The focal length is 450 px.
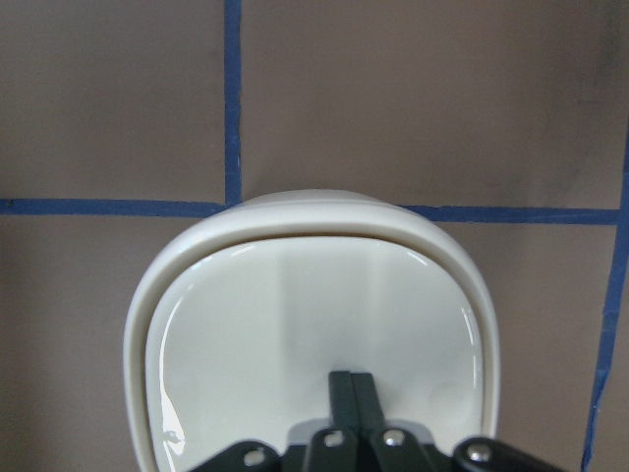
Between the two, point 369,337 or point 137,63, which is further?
point 137,63

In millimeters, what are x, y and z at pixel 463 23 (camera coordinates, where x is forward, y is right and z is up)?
(258, 81, 119)

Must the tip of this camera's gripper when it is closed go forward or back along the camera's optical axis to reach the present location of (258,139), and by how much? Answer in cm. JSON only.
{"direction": "forward", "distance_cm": 10.9}

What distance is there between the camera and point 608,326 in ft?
0.953

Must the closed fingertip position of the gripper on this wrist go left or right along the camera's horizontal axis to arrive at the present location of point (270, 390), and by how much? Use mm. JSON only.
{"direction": "left", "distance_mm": 29}

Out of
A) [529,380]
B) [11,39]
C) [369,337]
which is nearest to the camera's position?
[369,337]

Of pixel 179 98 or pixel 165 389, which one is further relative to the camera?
pixel 179 98

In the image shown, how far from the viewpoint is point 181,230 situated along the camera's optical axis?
27.8cm

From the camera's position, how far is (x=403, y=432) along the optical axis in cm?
11.5

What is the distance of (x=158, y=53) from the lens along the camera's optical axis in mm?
260

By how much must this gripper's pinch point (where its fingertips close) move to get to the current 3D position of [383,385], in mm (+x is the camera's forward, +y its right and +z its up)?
(6, 12, 4)

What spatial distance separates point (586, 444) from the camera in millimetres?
306

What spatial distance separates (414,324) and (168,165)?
181 millimetres

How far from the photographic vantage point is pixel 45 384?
0.299 metres

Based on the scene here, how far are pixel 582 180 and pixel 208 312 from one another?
0.236 m

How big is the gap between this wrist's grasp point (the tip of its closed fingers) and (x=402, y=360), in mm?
24

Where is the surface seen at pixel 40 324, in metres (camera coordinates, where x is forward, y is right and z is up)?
(0.291, -0.180, -0.059)

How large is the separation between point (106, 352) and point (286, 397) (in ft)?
0.590

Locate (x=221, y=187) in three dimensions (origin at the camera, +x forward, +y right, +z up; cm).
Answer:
(27.4, -6.0, 2.7)

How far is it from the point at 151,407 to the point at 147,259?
13.2 centimetres

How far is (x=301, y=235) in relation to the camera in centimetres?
15.9

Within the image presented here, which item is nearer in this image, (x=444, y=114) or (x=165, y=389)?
(x=165, y=389)

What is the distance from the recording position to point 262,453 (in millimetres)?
105

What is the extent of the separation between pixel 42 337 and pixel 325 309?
228mm

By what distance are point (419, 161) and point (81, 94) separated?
0.663 feet

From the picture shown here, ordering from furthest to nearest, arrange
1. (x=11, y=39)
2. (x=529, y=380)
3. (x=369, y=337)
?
(x=529, y=380) > (x=11, y=39) > (x=369, y=337)

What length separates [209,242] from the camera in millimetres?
159
